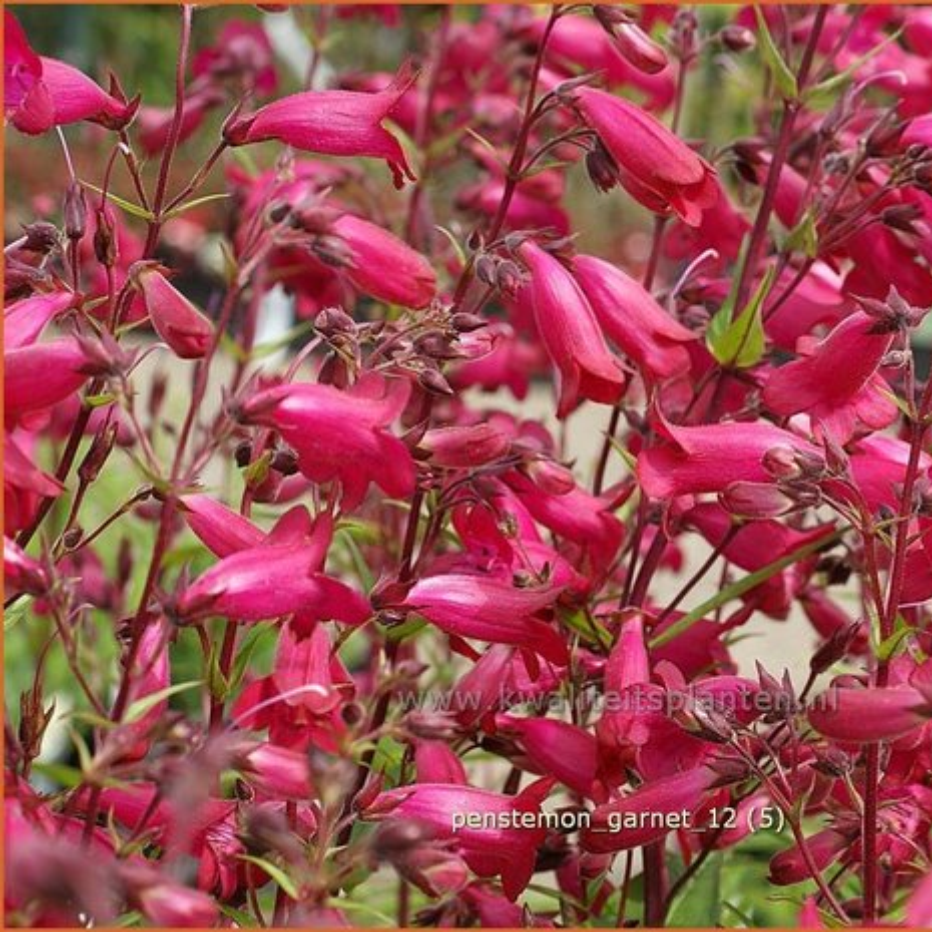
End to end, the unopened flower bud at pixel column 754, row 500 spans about 0.013 m.
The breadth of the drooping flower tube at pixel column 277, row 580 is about 0.016 m.
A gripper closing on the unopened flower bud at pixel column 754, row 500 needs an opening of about 0.006 m.
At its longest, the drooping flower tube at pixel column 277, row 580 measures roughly 0.027 m.
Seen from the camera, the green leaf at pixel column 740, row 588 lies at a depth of 0.462 m.
